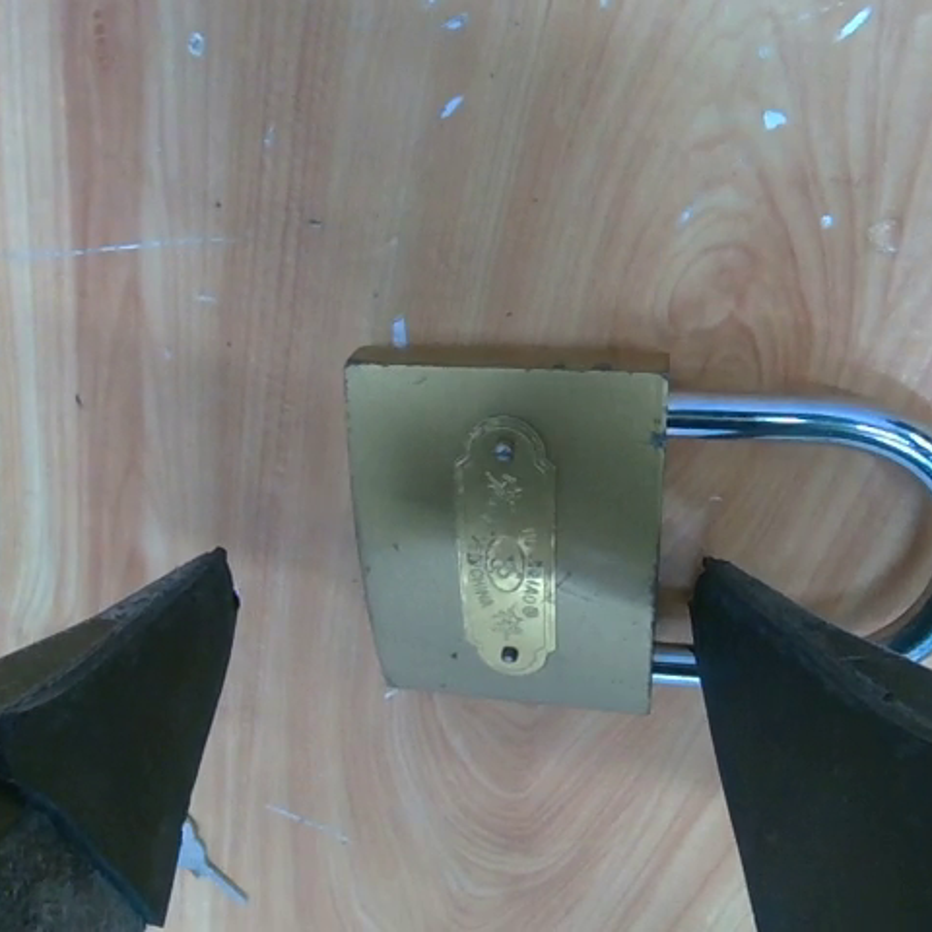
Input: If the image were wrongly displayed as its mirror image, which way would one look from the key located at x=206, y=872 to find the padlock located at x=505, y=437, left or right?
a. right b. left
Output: b
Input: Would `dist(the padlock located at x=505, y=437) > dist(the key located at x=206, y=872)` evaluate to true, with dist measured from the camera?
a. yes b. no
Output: b
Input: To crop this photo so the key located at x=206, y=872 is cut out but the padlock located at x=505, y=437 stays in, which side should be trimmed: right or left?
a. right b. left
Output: b
